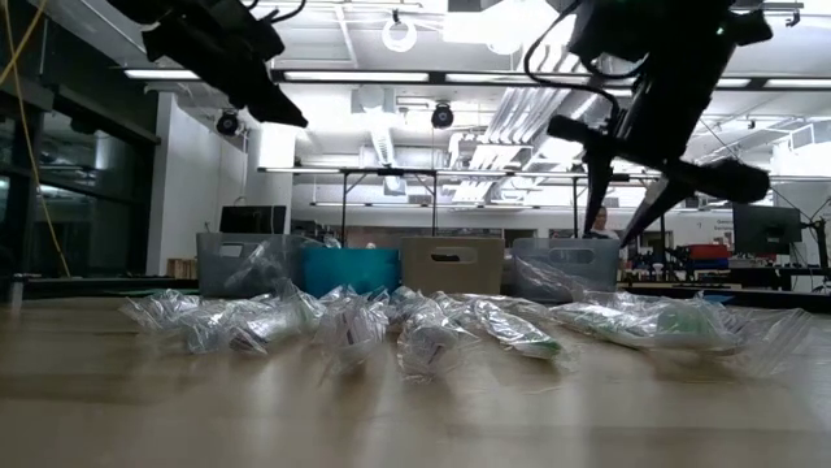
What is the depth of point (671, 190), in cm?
36.8
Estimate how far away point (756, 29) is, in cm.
34.6
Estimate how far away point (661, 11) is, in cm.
34.0
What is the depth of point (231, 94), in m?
0.569
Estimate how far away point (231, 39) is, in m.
0.486
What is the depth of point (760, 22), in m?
0.345
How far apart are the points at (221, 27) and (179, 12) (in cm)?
5.2
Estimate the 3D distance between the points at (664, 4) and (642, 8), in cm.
1.9
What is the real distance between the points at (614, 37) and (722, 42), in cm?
8.3
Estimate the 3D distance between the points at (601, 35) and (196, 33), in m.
0.493
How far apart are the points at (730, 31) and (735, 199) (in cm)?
13.5
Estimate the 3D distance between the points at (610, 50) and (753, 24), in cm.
11.1
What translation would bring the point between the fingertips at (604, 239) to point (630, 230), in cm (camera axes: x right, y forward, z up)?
1.7, -1.7, 0.9
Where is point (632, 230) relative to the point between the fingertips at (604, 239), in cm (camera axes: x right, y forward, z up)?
1.7, -2.1, 0.9
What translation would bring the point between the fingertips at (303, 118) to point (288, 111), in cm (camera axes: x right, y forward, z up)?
-1.1, -3.0, 0.2
